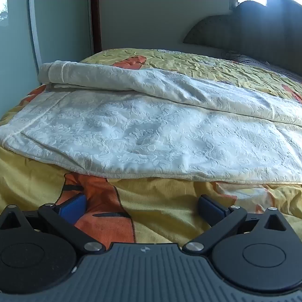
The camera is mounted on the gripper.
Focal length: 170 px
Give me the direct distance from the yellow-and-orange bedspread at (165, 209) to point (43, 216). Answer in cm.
9.3 centimeters

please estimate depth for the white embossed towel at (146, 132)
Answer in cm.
19.3 centimeters

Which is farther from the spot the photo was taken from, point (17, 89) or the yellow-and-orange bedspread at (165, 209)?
point (17, 89)

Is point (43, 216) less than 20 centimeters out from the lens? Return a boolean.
true

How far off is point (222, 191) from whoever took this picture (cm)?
14.3 centimeters

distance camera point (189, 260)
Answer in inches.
2.0 inches

